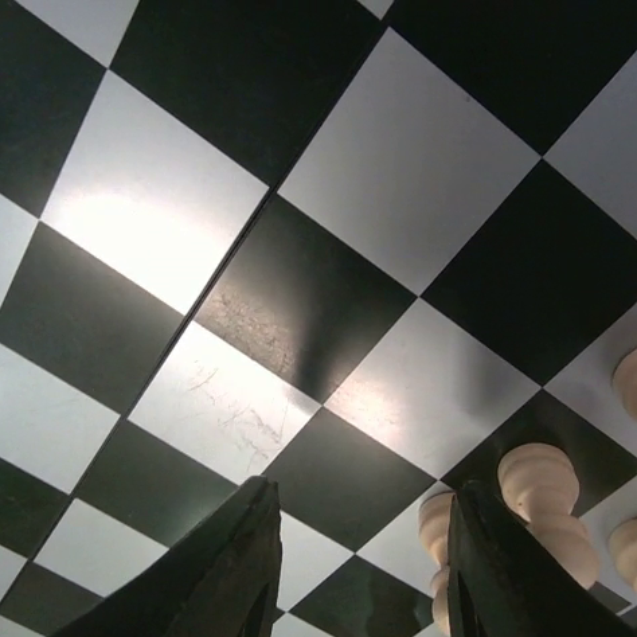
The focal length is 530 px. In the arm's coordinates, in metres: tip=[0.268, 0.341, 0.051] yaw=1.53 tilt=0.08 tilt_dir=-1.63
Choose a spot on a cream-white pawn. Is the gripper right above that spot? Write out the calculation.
Cream-white pawn: at (538, 477)
Going straight down, the gripper lands at: (377, 439)
Gap right in the image ~ 0.033 m
Gap up in the image ~ -0.002 m
Image right, in the arm's axes = (cos(yaw), sin(yaw)) = (cos(1.53), sin(1.53)) = (0.041, 0.999)
Image up, in the arm's axes = (-sin(yaw), cos(yaw)) = (-0.999, 0.041)
Move = gap right * image right + gap up * image up = 0.033 * (0.041, 0.999) + (-0.002) * (-0.999, 0.041) = (0.003, 0.033) m
New position = tip + move = (0.268, 0.341) + (0.003, 0.033) = (0.271, 0.374) m
Distance to move = sqrt(0.003**2 + 0.033**2) = 0.033 m
Lined up (within 0.02 m)? 0.033 >= 0.02, so no
